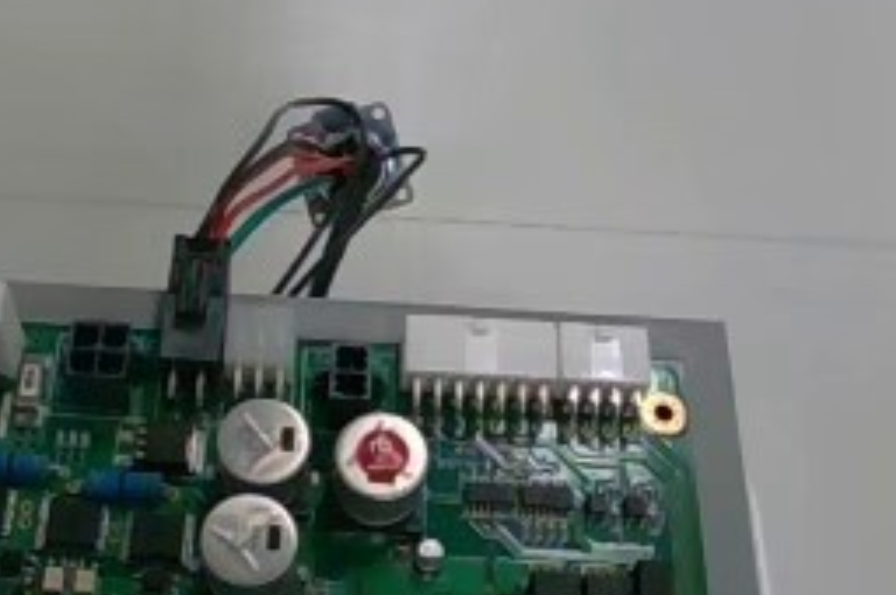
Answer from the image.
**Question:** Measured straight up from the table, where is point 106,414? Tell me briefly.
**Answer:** Its height is 13.6 cm.

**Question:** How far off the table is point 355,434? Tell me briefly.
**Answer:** It's 15.0 cm up.

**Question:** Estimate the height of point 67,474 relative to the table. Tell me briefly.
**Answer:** It's 13.4 cm up.

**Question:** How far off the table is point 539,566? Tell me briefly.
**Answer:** Its height is 13.4 cm.

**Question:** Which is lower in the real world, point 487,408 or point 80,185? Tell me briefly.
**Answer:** Point 80,185 is lower.

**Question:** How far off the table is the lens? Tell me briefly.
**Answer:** It's 38.7 cm up.

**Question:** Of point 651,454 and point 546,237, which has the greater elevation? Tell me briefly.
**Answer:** It's point 651,454.

